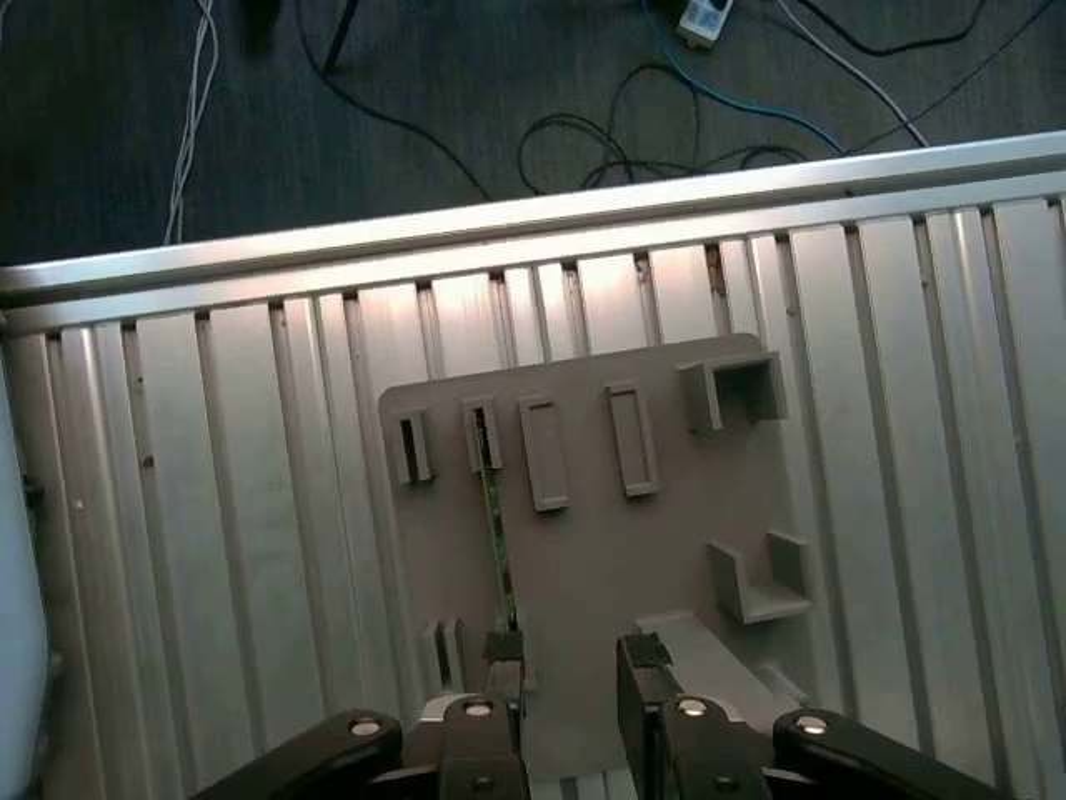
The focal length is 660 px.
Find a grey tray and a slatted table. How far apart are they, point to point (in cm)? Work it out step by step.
Grey tray: at (667, 502), depth ≈ 35.1 cm
Slatted table: at (252, 502), depth ≈ 35.0 cm
Difference across the image ≈ 22.0 cm
Depth difference = 35.1 - 35.0 = 0.1 cm
Total distance = √(difference across the image² + depth difference²) = √(22.0² + 0.1²) = 22.0 cm
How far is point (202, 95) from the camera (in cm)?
119.9
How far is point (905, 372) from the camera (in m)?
0.365
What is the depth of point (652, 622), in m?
0.345
